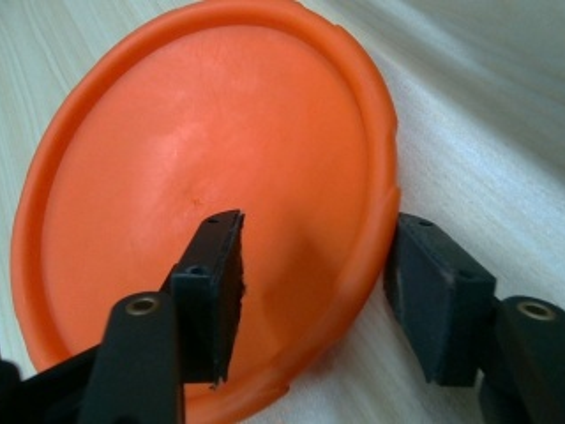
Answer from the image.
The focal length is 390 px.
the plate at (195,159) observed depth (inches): 5.7
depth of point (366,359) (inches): 4.2
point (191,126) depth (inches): 5.8
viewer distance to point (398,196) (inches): 3.5
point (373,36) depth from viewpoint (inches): 5.4
